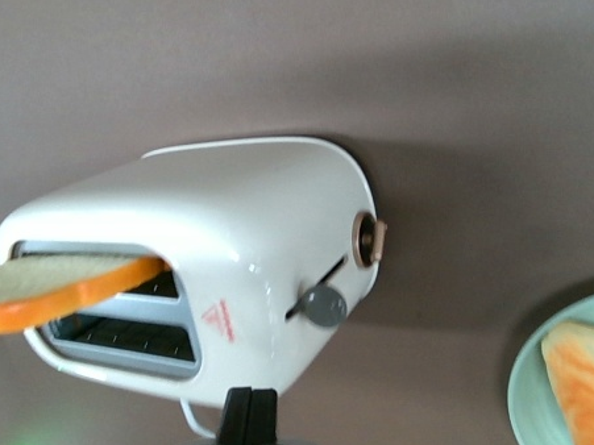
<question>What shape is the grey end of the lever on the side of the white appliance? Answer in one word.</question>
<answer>Round</answer>
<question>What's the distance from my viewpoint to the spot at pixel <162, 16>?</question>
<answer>approximately 15.9in</answer>
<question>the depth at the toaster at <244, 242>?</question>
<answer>approximately 9.8in</answer>
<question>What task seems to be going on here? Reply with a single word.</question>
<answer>Toasting</answer>
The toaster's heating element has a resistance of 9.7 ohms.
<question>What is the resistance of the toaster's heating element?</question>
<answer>The heating element's resistance is 9.7 ohms.</answer>
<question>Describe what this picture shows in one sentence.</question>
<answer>A white toaster with a slice of bread sticking out of one slot sits on a brownish-grey surface, with part of a pale green plate holding a piece of bread at the right edge.</answer>
